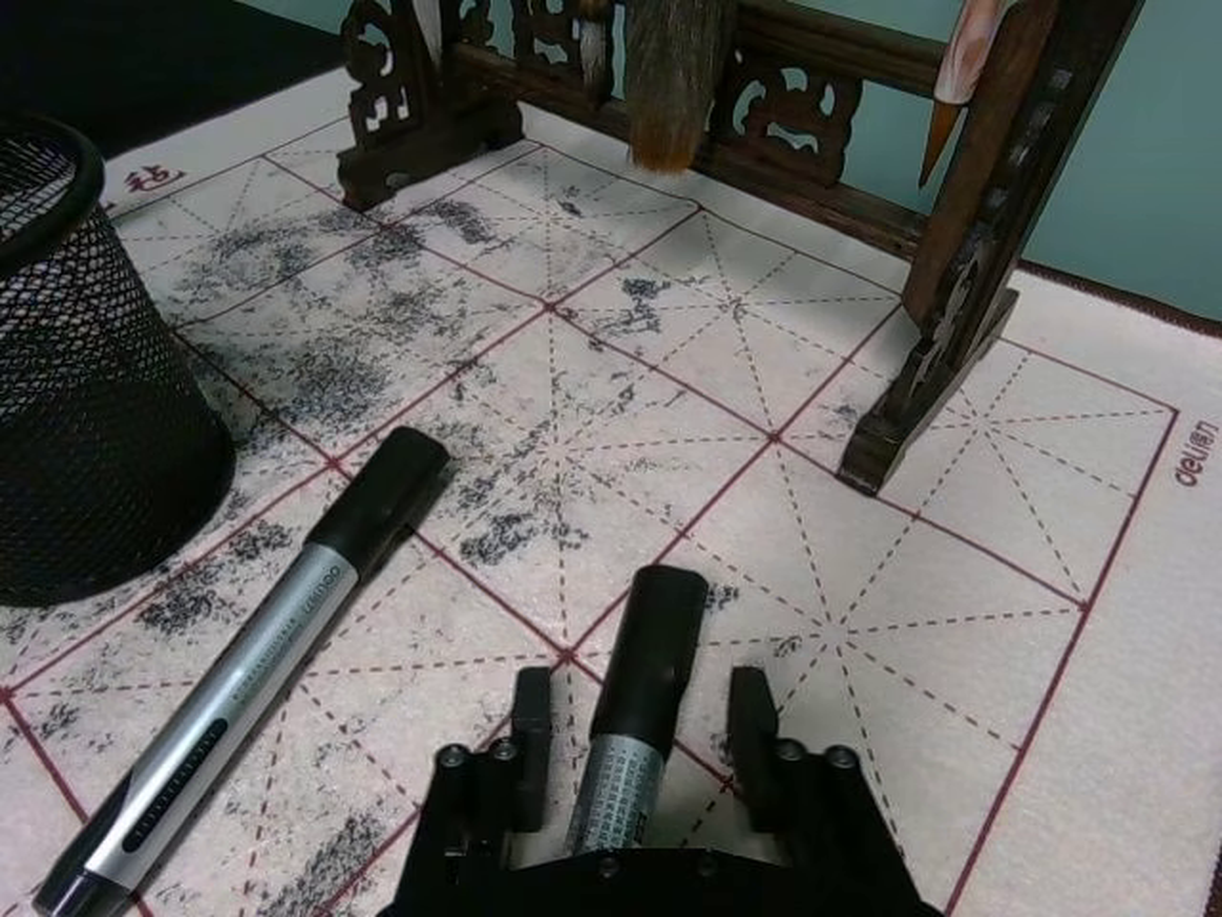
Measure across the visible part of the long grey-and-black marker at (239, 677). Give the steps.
Real span ≈ 1.6 cm
Edges: (218, 662), (271, 702)
Apparent span = √((271 − 218)² + (702 − 662)²) = 66 px
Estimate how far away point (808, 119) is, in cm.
22.5
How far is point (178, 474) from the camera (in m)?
0.208
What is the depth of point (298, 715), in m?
0.182
